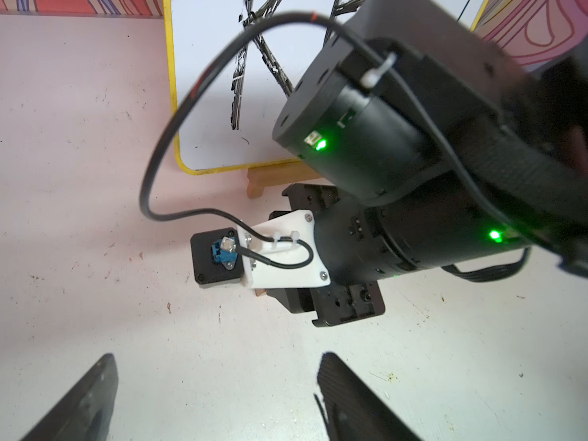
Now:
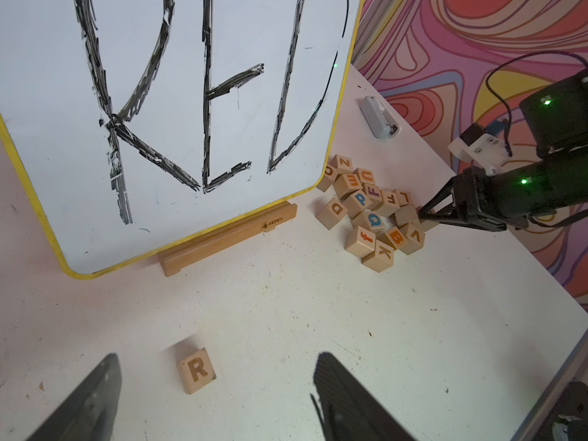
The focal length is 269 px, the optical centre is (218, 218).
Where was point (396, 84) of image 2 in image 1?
[520, 62]
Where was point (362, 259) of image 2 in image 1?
hidden
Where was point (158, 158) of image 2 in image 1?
[276, 68]
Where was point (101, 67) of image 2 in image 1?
out of view
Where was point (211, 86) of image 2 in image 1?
[341, 1]
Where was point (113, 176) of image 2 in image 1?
[235, 77]
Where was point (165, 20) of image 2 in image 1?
out of view
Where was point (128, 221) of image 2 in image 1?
[235, 126]
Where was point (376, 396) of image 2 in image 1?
[440, 354]
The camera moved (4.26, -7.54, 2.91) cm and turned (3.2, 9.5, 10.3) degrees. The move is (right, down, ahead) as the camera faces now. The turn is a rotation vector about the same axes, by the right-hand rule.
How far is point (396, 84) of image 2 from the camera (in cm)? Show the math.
Match in image 1: (520, 62)
Lens distortion: small, but non-square pixels can throw off triangulation
Estimated depth ~ 69.8 cm
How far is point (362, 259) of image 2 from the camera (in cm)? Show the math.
Match in image 1: hidden, so can't triangulate
Estimated depth ~ 42.0 cm
